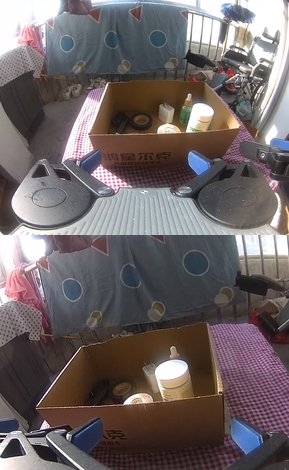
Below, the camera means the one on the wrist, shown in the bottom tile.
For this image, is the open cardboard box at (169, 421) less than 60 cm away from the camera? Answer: Yes
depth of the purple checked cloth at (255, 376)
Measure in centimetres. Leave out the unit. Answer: 36.8
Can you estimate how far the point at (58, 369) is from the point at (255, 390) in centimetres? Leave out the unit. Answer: 171.0
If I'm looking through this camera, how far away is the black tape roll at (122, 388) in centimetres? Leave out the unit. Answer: 44.4
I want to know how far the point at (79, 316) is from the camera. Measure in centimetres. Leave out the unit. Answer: 172.3
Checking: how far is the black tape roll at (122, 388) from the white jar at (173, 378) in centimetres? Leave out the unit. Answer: 19.8
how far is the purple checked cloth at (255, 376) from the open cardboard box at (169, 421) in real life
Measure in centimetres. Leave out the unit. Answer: 23.2
